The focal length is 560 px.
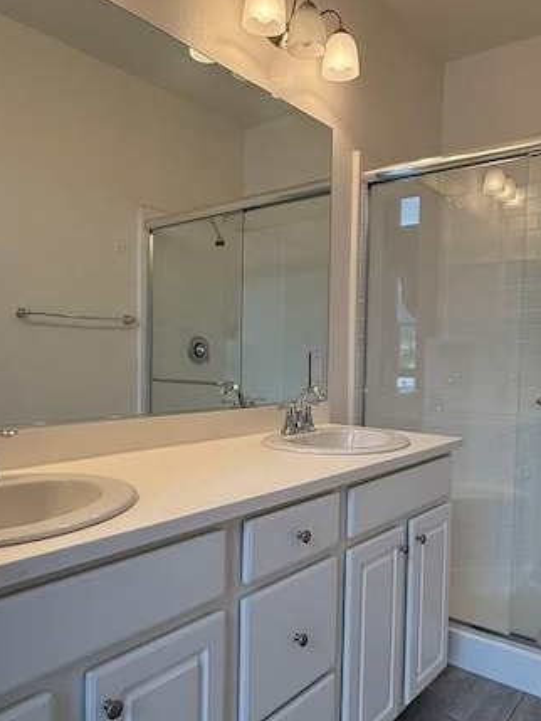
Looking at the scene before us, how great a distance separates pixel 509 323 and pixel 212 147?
57.6 inches

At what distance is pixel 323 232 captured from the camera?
1.99m

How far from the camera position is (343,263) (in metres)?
2.09

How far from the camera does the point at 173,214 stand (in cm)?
153

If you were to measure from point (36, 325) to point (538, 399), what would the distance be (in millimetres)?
1959

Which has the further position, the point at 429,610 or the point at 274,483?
the point at 429,610

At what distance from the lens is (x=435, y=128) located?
8.53 ft

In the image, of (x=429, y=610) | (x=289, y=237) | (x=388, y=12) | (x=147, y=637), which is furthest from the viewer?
(x=388, y=12)

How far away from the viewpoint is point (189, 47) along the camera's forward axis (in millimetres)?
1527

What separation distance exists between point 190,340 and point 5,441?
1.85ft

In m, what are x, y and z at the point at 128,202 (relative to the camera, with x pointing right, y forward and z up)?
(-0.34, 1.41, 0.38)

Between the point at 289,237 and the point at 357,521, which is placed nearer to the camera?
the point at 357,521

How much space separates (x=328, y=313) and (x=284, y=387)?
1.12ft

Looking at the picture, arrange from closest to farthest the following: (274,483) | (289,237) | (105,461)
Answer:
(274,483), (105,461), (289,237)

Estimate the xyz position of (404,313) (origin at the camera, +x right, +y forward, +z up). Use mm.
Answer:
(564, 2362, 188)

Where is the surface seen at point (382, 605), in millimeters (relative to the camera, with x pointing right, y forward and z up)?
(282, 1374, -619)

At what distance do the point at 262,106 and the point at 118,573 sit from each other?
57.0 inches

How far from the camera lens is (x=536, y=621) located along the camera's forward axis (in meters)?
2.03

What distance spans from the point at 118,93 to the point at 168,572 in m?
1.13

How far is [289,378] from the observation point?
1898 millimetres

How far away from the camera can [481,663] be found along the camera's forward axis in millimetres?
1889

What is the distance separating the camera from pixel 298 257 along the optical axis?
1.92 m

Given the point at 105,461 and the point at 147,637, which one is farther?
the point at 105,461
